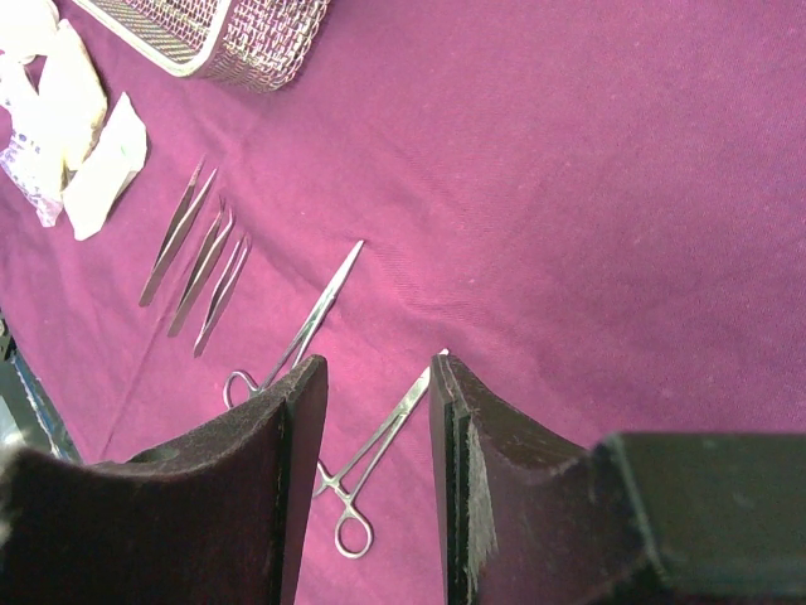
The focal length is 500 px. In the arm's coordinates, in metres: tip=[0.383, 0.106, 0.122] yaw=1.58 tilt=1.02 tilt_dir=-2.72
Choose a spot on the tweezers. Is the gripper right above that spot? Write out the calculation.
Tweezers: pixel (214, 242)
Spot straight below the gripper: (499, 345)
Error right in the picture ≈ -0.203 m
Error up in the picture ≈ 0.065 m
Picture right, in the arm's axes = (cos(yaw), sin(yaw)) = (cos(1.58), sin(1.58)) = (-0.009, 1.000)
Picture up, in the arm's axes = (-sin(yaw), cos(yaw)) = (-1.000, -0.009)
Move = error right × picture right + error up × picture up = -0.203 × (-0.009, 1.000) + 0.065 × (-1.000, -0.009) = (-0.063, -0.204) m
Target = tip + move = (0.383, 0.106) + (-0.063, -0.204) = (0.320, -0.098) m
Distance to move = √((-0.063)² + (-0.204)²) = 0.214 m
Lined up (within 0.02 m)? 0.214 ≥ 0.02, so no
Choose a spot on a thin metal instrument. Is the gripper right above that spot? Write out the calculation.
Thin metal instrument: pixel (325, 301)
Spot straight below the gripper: (499, 345)
Error right in the picture ≈ -0.105 m
Error up in the picture ≈ 0.022 m
Picture right, in the arm's axes = (cos(yaw), sin(yaw)) = (cos(1.58), sin(1.58)) = (-0.009, 1.000)
Picture up, in the arm's axes = (-sin(yaw), cos(yaw)) = (-1.000, -0.009)
Move = error right × picture right + error up × picture up = -0.105 × (-0.009, 1.000) + 0.022 × (-1.000, -0.009) = (-0.021, -0.105) m
Target = tip + move = (0.383, 0.106) + (-0.021, -0.105) = (0.362, 0.001) m
Distance to move = √((-0.021)² + (-0.105)²) = 0.107 m
Lined up (within 0.02 m)? 0.107 ≥ 0.02, so no
